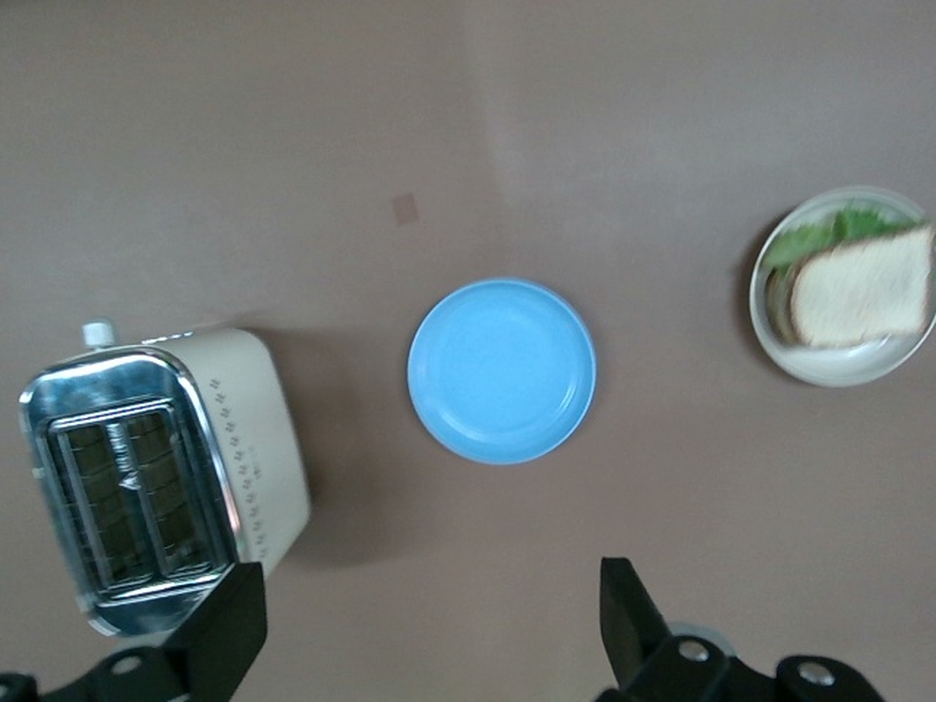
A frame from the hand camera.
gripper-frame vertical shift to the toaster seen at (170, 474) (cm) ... down 7
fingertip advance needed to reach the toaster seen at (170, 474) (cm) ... 31
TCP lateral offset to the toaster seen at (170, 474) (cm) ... left 25
